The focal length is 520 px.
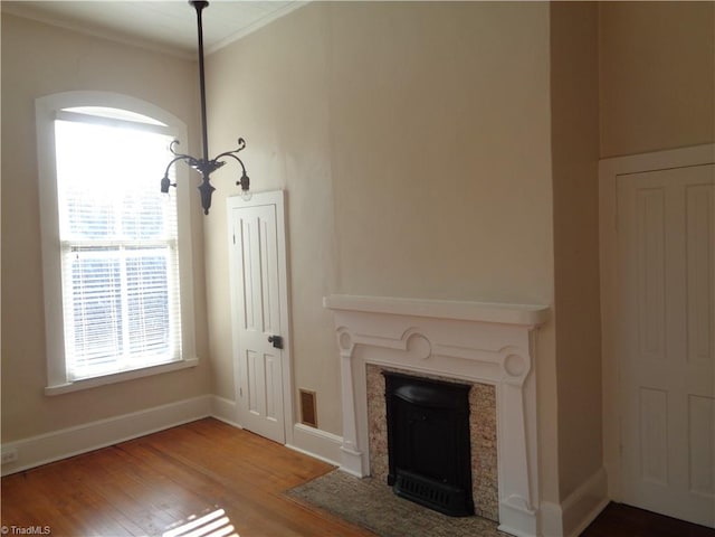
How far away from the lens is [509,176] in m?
2.83

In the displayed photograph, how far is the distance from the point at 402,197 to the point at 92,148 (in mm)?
2688

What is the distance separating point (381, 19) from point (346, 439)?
2844mm

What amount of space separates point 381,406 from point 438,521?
0.79 meters

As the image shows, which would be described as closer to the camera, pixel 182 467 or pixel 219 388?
pixel 182 467

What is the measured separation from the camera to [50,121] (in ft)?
13.2

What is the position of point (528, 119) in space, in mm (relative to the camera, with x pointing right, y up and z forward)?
(904, 786, 2740)

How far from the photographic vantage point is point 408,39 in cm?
321

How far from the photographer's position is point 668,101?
285 cm

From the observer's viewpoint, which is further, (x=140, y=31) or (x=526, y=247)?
(x=140, y=31)

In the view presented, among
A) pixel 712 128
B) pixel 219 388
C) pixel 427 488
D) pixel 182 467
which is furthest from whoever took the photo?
pixel 219 388

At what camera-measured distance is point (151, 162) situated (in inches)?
181

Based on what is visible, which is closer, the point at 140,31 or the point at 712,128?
the point at 712,128

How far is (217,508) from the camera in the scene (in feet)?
10.8

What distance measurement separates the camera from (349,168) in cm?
361

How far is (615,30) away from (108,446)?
4.76 metres

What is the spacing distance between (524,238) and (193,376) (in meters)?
3.50

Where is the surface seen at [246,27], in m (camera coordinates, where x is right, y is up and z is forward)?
(-0.94, 2.03, 4.38)

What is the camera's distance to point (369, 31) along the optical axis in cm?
343

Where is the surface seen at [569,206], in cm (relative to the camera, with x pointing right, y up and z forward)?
(115, 34, 282)

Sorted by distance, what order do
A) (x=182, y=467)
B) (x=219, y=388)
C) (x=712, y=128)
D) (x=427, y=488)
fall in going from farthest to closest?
(x=219, y=388) > (x=182, y=467) > (x=427, y=488) > (x=712, y=128)

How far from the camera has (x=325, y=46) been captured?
12.4 ft

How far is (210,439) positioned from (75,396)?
1.14 meters
